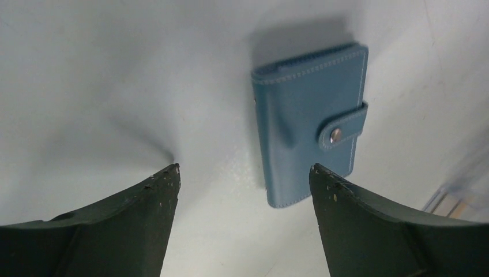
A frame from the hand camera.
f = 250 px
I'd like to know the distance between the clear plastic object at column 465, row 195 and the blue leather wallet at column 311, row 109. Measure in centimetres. 37.6
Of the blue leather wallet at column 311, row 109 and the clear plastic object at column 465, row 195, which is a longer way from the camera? clear plastic object
